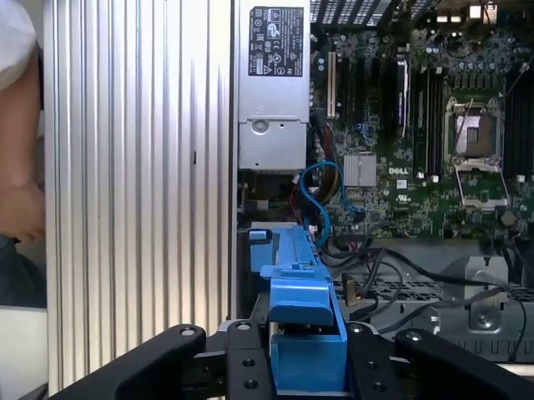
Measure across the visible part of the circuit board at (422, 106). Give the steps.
Real size ≈ 27.8 cm
Edge pixels: (421, 30), (424, 237)
Apparent size = sqrt((424 - 421)^2 + (237 - 30)^2) = 207 px
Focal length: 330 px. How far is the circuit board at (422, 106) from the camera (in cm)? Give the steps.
Depth = focal length * real size / apparent size = 330 * 27.8 / 207 = 44.3 cm
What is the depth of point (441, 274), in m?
0.414
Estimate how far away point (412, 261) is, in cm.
46.3
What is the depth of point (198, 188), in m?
0.476
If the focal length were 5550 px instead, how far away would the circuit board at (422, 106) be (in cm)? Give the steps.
Depth = focal length * real size / apparent size = 5550 * 27.8 / 207 = 745.4 cm
